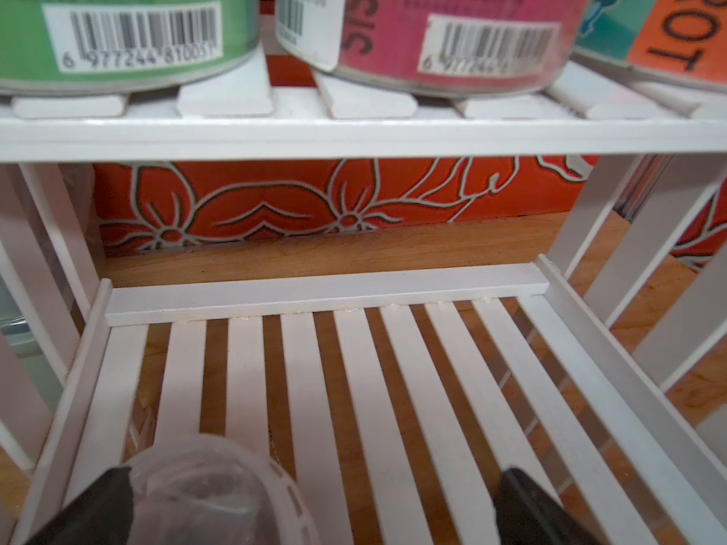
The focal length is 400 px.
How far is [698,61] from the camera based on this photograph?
0.12 m

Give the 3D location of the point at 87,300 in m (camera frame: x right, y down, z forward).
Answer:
(-0.145, 0.014, 0.191)

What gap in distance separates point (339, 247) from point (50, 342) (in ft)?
1.22

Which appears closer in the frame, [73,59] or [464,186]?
[73,59]

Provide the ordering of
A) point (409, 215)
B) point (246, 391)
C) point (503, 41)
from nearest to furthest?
point (503, 41)
point (246, 391)
point (409, 215)

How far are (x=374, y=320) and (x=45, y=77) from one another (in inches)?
8.08

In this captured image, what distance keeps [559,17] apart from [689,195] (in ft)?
0.52

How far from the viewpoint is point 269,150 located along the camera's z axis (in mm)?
86

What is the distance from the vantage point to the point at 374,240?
1.735ft

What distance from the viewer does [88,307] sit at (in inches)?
7.57

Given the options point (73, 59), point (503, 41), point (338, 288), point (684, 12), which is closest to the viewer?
point (73, 59)

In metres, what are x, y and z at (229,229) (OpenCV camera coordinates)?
(-0.173, -0.052, 0.490)

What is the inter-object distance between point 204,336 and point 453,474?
0.14 meters

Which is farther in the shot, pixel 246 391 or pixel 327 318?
pixel 327 318

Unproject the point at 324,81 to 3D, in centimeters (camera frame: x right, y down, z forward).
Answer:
(-1.0, -4.3, 9.4)

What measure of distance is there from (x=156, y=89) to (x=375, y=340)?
0.18m

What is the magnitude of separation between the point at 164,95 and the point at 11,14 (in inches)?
1.12

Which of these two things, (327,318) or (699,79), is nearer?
(699,79)

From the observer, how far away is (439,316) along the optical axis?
0.26 m

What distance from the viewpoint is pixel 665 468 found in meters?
0.21

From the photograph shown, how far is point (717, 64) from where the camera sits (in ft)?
0.38

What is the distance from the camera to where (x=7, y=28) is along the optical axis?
0.06 meters

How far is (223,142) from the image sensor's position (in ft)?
0.27
